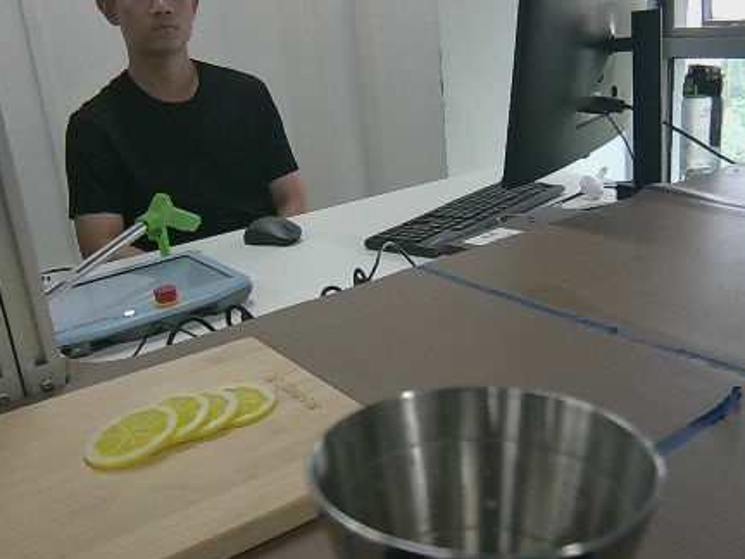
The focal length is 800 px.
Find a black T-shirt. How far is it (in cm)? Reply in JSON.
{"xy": [209, 150], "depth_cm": 170.5}
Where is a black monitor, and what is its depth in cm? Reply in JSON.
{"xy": [588, 43], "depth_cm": 110.8}
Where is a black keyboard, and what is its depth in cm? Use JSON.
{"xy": [488, 202], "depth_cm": 145.1}
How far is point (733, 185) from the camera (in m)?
1.097
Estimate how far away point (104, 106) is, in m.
1.644
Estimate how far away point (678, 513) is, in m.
0.427
